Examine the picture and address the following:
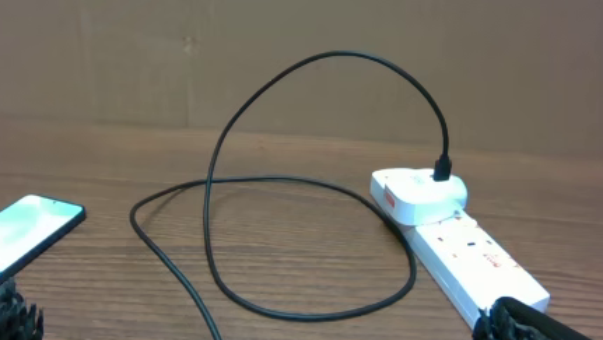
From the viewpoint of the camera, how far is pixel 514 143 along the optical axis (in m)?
0.63

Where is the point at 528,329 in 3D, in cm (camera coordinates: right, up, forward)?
(4.1, -2.9, 8.6)

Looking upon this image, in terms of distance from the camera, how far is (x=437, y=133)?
62.7cm

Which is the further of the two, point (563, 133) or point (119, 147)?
point (563, 133)

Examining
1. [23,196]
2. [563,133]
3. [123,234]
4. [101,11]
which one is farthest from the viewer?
[563,133]

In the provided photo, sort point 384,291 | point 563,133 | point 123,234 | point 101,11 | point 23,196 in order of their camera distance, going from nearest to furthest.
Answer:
point 384,291, point 123,234, point 23,196, point 101,11, point 563,133

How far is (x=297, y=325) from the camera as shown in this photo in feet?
1.10

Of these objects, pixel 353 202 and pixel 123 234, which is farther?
pixel 353 202

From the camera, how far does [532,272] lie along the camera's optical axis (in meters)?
0.41

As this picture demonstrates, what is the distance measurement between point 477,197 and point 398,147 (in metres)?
0.14

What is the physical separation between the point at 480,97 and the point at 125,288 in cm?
48.5

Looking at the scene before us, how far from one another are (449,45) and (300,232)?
31.6 cm

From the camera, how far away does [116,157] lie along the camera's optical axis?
1.785 feet

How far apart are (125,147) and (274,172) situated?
7.90 inches

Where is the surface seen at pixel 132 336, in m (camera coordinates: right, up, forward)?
(-0.119, -0.116, 0.313)

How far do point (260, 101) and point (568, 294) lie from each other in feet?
1.33

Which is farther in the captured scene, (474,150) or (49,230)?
(474,150)

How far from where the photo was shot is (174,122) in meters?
0.63

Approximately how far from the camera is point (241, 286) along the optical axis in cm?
36.5

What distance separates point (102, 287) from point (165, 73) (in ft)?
1.11

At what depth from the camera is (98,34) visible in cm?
58.1

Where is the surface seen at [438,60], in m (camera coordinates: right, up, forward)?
(0.172, 0.139, 0.582)

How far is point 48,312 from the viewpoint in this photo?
32.4cm
